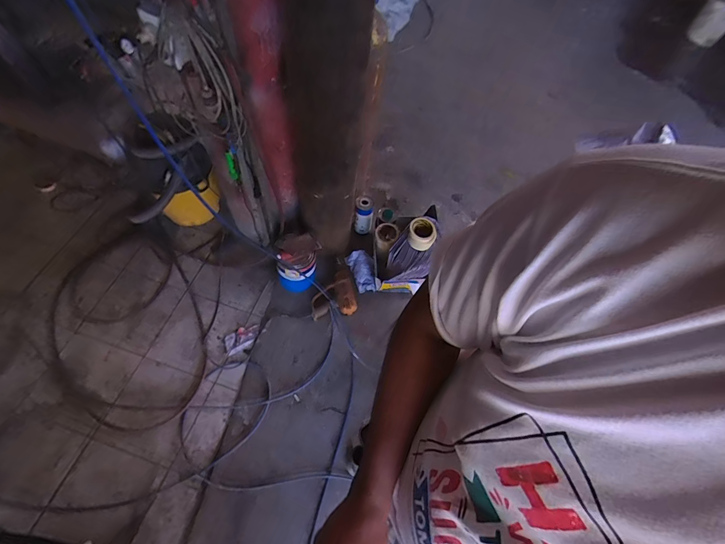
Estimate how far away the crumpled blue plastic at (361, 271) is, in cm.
163.2
